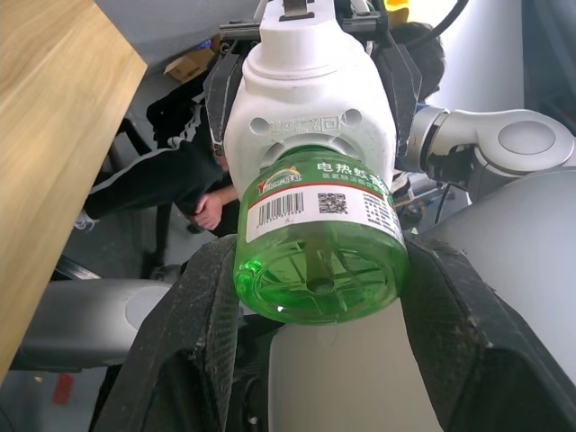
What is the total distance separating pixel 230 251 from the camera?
0.269 feet

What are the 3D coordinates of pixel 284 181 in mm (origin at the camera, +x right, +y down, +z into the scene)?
(-1, -8, 81)

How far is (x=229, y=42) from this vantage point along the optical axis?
15.6cm

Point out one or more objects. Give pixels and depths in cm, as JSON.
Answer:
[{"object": "bottle", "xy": [317, 251], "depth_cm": 7.5}]

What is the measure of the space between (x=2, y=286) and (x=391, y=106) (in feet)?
0.94

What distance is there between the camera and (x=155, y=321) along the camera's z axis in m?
0.06

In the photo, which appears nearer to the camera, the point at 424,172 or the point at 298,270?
the point at 298,270

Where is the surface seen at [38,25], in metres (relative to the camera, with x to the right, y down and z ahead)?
(-0.264, -0.200, 0.369)

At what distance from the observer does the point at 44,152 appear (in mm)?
321

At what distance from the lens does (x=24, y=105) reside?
319 millimetres

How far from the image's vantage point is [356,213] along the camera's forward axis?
74mm

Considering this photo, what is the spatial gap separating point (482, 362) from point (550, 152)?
0.953 feet

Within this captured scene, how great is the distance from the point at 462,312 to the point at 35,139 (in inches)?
14.74

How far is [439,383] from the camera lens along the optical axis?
0.07 meters

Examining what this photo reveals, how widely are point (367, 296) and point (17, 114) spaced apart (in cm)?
35.9

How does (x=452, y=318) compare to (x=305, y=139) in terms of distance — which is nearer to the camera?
(x=452, y=318)

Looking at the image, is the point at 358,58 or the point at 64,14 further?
the point at 64,14

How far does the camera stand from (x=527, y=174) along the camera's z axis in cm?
27.8
